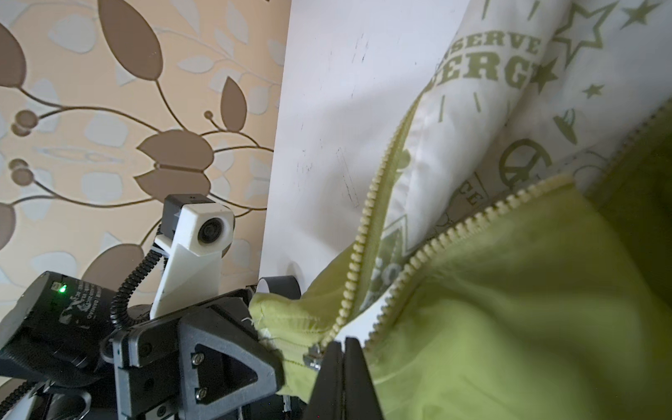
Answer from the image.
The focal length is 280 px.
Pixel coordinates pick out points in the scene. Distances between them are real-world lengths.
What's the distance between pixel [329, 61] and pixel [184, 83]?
about 34.5 centimeters
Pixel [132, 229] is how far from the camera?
about 58.0 centimeters
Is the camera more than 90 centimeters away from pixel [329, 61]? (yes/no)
no
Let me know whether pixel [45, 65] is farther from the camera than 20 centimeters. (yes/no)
yes
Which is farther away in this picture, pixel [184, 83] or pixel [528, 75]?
pixel [184, 83]
